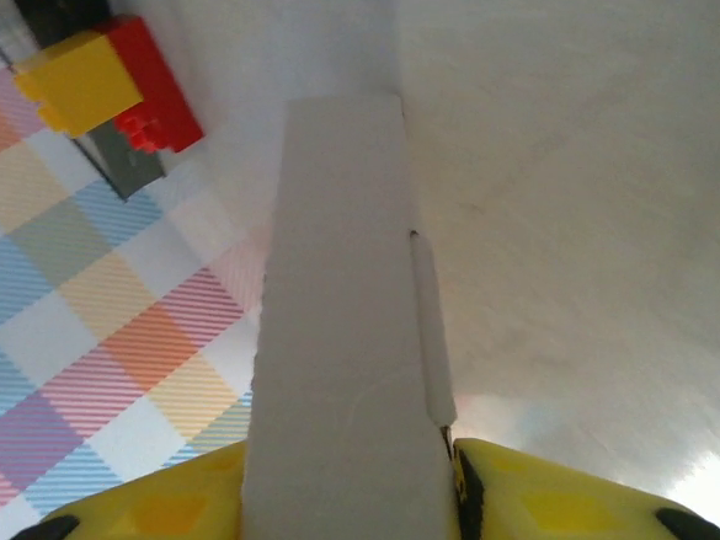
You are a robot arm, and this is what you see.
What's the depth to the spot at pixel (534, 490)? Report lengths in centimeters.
6.9 cm
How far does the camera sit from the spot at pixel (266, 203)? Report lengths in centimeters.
26.4 cm
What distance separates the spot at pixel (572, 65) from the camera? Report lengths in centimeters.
8.4 cm
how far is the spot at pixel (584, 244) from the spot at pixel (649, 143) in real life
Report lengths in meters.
0.030 m
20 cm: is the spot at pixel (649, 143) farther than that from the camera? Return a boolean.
false
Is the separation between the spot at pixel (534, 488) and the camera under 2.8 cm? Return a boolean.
false
